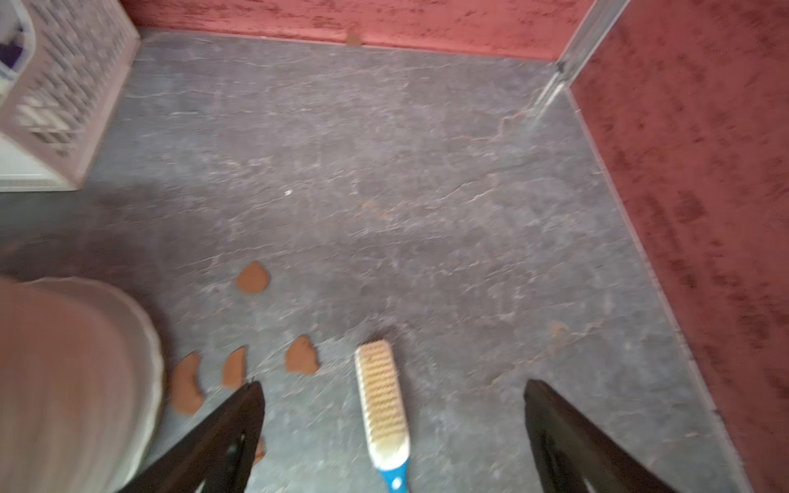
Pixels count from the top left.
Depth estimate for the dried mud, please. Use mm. 266 millimeters
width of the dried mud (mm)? 30 millimeters
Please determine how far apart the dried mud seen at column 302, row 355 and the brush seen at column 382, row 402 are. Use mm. 88 millimeters
